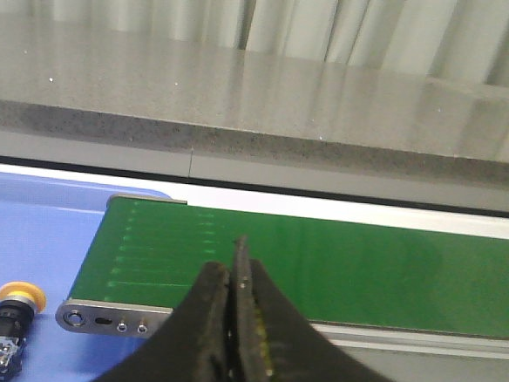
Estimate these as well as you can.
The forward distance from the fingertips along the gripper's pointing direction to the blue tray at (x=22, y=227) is 32.4 centimeters.
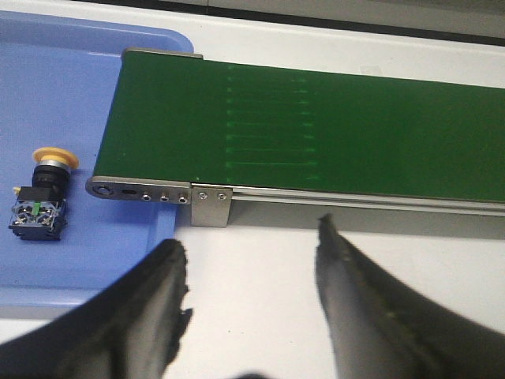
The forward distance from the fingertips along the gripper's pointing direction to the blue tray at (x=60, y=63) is 35.8 centimeters.
